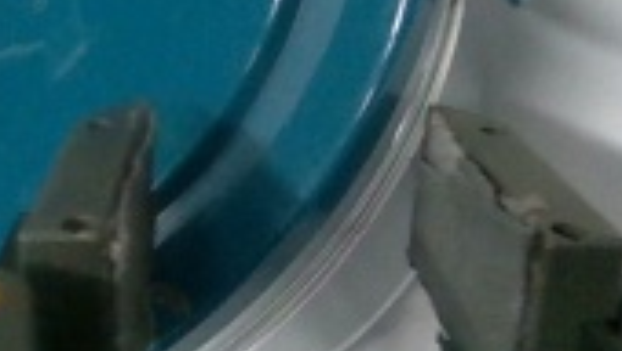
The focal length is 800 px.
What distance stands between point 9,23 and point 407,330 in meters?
0.10

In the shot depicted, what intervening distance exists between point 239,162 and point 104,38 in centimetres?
5.2

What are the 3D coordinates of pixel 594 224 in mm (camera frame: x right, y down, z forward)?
(25, 4, 76)

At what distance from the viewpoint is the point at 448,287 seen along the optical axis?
3.65 inches

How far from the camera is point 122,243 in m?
0.08

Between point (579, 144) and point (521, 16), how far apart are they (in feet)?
0.11

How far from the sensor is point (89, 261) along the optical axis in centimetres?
7.1

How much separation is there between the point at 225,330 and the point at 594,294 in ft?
0.15

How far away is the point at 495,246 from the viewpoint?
81 mm

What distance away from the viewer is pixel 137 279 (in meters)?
0.08

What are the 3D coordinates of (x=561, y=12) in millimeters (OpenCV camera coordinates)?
(51, -34, 172)

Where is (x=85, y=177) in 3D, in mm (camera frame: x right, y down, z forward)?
(-24, 0, 81)

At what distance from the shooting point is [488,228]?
3.26 inches

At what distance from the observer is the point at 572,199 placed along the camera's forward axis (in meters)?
0.08

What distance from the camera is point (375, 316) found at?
16.7 cm

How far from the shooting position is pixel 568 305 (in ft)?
0.24

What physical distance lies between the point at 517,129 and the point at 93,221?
11.3 centimetres
